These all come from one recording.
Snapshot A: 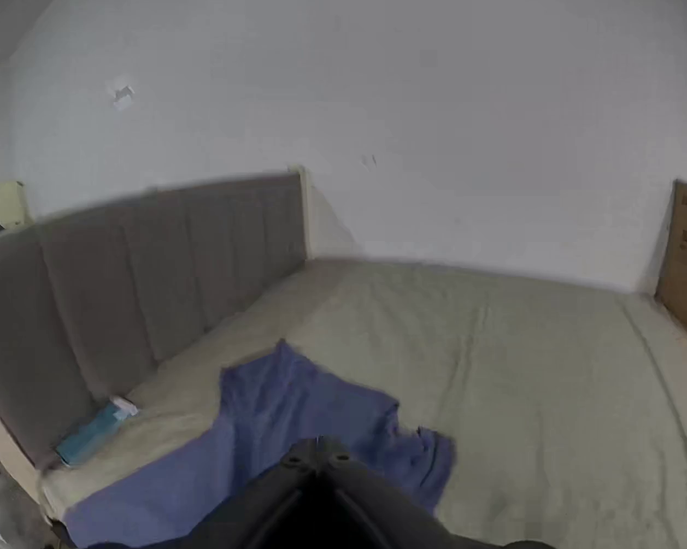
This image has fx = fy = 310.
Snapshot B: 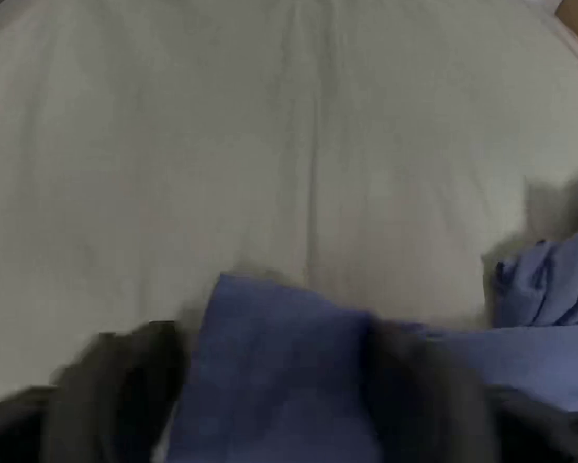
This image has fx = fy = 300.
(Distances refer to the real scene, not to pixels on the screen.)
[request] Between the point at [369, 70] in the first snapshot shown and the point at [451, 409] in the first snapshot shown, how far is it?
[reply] 1.106m.
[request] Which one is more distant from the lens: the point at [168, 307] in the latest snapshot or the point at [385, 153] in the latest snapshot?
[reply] The point at [385, 153] in the latest snapshot.
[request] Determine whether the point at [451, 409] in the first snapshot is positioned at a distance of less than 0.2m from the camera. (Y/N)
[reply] N.
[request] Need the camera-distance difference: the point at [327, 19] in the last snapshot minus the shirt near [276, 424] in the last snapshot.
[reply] 0.106m.
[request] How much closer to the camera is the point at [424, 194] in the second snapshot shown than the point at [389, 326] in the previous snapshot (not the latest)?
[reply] 0.541m.
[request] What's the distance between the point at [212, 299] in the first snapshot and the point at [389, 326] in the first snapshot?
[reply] 0.414m.
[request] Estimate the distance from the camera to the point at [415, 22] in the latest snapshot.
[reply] 0.218m.
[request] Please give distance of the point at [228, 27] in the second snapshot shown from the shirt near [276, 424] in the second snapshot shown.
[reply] 0.238m.
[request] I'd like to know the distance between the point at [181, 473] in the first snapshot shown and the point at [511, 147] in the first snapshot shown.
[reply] 1.231m.
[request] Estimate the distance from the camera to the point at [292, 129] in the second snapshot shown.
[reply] 0.141m.
